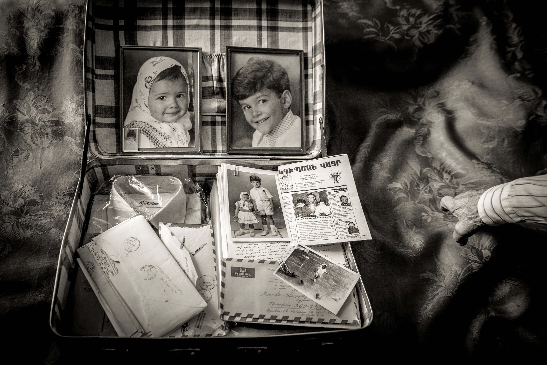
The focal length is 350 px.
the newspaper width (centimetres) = 14.0
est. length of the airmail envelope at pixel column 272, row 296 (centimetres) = 21.4
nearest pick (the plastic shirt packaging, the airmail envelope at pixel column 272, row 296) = airmail envelope
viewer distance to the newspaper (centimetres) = 62.2
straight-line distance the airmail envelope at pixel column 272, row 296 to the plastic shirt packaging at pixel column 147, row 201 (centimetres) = 28.4
